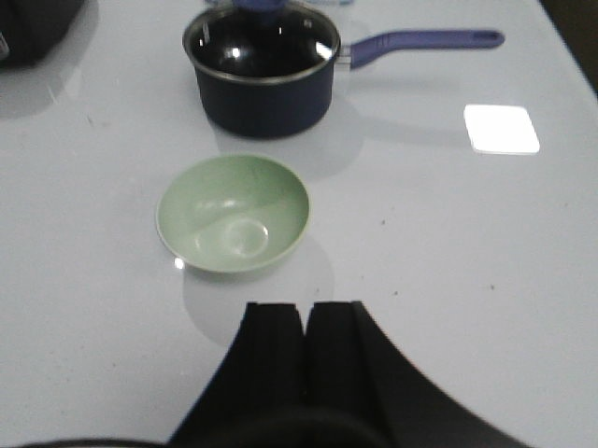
What's the camera depth reading for point (221, 200)? Tell me briefly.
From where the picture was taken, point (221, 200) is about 48 centimeters away.

Could you check which is nearer to the camera, point (520, 422) or point (529, 311)? Tell me briefly.
Of point (520, 422) and point (529, 311), the shallower in depth is point (520, 422).

How far does point (202, 371) lie from the point of view of this shot? Tell me briefly.
The distance between the lens and point (202, 371) is 37 centimeters.

How far away does point (18, 274) sit from the point where this was shot? Tell me briefly.
The depth of point (18, 274) is 42 centimeters.

From the viewpoint of this shot, is point (92, 305) under 18 centimeters away?
No.

Please report the distance between the lens and point (192, 414). Tell me briefly.
The camera is separated from point (192, 414) by 8 centimeters.

Judging from the image, how far is point (520, 422) from point (529, 311)? Tell me briefly.
Between point (520, 422) and point (529, 311), the distance is 10 centimeters.

